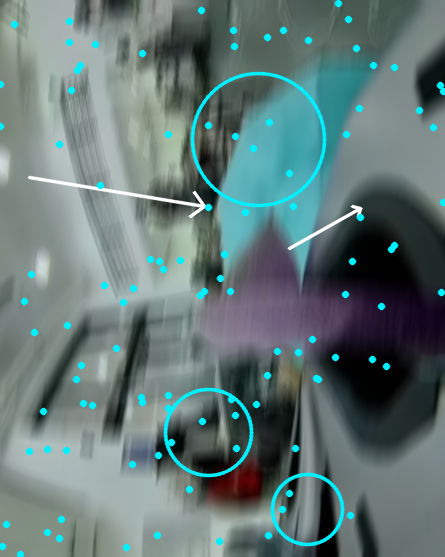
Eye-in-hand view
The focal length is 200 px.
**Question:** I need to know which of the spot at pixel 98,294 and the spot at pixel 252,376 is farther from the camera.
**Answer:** The spot at pixel 98,294.

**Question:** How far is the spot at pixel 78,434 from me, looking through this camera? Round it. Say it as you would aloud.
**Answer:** One hundred ninety-two centimetres.

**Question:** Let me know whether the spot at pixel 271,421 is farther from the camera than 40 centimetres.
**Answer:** Yes.

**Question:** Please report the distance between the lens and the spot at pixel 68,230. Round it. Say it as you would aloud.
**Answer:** Five hundred centimetres.

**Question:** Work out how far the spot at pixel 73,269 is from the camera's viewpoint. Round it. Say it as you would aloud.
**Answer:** Five hundred fifty-eight centimetres.

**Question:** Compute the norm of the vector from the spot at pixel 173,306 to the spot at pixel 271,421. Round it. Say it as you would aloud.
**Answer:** Four hundred fifty-seven centimetres.

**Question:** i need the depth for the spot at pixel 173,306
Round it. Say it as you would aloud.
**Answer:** Five hundred twenty-seven centimetres.

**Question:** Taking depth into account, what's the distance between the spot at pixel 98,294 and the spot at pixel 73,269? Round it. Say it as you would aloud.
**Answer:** One hundred twenty-six centimetres.

